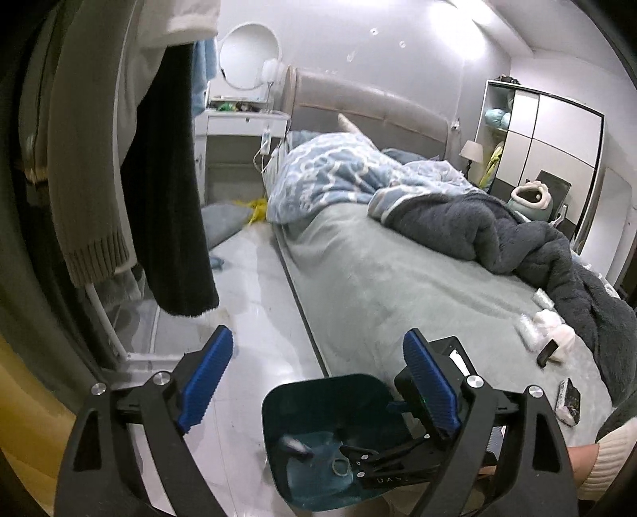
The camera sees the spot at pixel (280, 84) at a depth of 132 cm.
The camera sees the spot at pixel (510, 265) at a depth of 46 cm.
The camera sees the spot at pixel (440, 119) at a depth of 175 cm.
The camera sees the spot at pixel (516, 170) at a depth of 171 cm.
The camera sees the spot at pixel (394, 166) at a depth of 96 cm.
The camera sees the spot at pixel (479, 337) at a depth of 29 cm.
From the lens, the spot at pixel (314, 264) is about 71 cm away.
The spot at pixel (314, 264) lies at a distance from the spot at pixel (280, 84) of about 138 cm.
